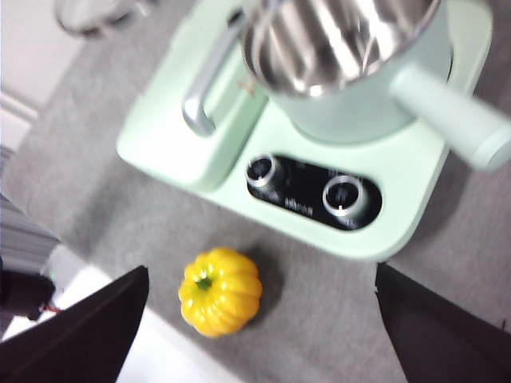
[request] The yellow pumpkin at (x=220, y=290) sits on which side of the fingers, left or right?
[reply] left
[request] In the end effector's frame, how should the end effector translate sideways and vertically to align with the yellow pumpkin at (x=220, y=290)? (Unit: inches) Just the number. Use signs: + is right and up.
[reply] -1.5, -5.2
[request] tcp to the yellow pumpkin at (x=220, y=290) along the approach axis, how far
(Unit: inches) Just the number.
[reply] 6.7
